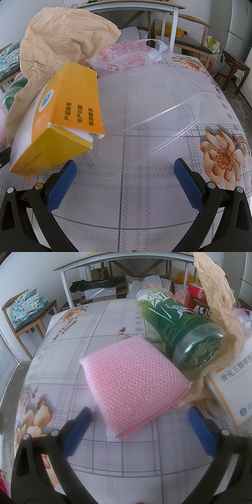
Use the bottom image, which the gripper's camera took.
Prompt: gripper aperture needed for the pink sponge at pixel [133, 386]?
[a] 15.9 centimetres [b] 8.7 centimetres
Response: b

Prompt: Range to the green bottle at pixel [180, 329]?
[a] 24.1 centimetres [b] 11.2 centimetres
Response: b

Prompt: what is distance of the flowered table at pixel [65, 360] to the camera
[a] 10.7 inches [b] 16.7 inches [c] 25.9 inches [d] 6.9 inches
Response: d

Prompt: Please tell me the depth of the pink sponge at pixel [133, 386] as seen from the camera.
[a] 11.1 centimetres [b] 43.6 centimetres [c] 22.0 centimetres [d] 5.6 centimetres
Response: a

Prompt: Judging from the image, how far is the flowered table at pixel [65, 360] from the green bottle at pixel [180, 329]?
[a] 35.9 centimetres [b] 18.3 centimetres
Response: b

